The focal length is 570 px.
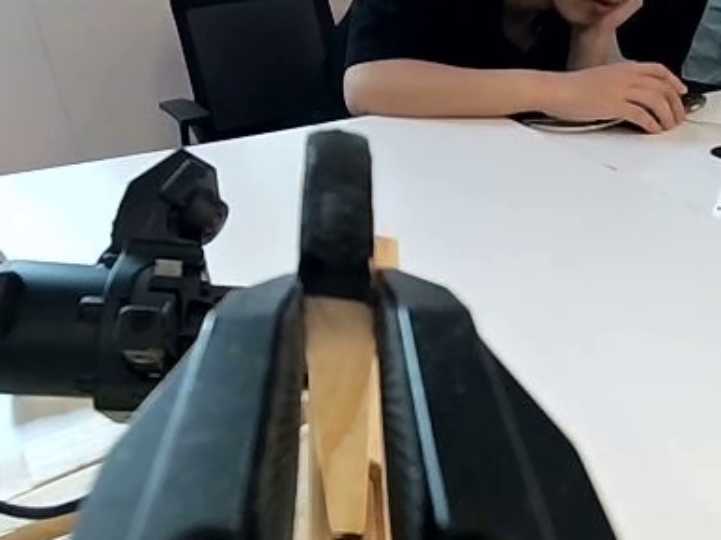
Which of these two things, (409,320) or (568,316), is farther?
(568,316)

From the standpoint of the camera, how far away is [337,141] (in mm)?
103

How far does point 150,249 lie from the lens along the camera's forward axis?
0.202 metres

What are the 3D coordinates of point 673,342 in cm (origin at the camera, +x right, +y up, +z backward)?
(19.0, -4.4, -36.0)

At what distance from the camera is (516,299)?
40.7 centimetres

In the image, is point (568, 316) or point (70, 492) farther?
point (568, 316)

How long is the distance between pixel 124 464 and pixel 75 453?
274 millimetres

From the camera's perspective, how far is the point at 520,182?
0.583m

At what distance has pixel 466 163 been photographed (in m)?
0.634

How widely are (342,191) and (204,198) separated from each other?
0.450 ft

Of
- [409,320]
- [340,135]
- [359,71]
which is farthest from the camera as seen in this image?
[359,71]

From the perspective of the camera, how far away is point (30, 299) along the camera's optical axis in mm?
184

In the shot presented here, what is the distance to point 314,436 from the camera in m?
0.104

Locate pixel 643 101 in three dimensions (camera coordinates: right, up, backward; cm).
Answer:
(32.5, 19.4, -68.0)

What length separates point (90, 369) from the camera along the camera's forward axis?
18.3cm

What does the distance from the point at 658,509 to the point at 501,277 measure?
0.199m

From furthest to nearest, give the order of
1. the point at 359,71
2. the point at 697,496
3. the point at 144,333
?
the point at 359,71 → the point at 697,496 → the point at 144,333

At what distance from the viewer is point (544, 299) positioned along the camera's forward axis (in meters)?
0.406

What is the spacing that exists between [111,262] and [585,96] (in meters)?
0.636

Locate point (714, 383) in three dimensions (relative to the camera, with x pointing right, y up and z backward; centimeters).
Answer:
(19.5, -6.3, -32.9)

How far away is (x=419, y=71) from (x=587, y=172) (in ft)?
0.895

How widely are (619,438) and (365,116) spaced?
23.44 inches
